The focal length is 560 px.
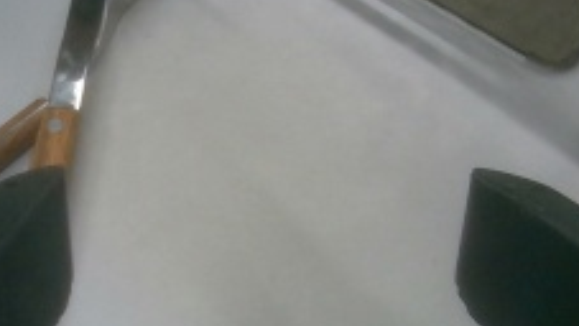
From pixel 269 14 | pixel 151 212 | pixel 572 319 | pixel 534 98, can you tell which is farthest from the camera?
pixel 269 14

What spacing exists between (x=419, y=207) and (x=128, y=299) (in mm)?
102

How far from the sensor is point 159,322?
175mm

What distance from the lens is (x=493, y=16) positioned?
0.729 feet

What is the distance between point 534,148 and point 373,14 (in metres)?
0.085

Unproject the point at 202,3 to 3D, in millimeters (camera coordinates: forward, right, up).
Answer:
(252, -40, 74)

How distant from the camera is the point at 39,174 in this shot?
89 mm

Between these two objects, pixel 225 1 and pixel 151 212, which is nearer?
pixel 151 212

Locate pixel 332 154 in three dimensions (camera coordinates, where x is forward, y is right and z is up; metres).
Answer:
(0.207, 0.015, 0.003)

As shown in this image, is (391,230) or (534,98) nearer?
(391,230)

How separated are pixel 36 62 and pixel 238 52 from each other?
0.092m

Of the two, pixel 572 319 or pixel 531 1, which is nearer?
pixel 572 319

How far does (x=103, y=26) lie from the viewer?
9.20 inches

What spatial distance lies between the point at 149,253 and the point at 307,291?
0.055 meters

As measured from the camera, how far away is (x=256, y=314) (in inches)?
6.92

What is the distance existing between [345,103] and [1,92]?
14.8 centimetres

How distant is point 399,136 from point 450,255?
0.157ft

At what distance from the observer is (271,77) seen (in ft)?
0.745

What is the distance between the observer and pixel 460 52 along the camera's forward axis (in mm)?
230

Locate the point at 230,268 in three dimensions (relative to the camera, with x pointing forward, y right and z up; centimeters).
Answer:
(18.4, -2.0, -3.5)

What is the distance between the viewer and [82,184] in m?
0.203

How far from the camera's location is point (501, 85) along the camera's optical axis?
22.0 cm

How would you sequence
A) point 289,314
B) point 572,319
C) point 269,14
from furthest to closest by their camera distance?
1. point 269,14
2. point 289,314
3. point 572,319
